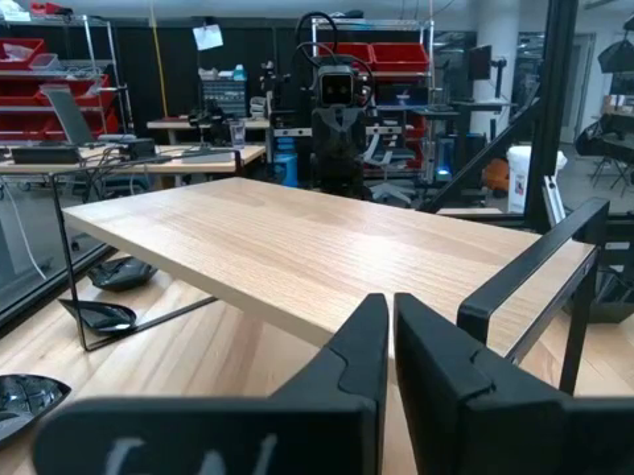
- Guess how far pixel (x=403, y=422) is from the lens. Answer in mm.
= 329
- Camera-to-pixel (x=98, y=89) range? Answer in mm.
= 4094
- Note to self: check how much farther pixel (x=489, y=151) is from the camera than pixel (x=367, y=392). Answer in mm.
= 651
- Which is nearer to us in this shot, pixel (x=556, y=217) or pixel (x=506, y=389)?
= pixel (x=506, y=389)
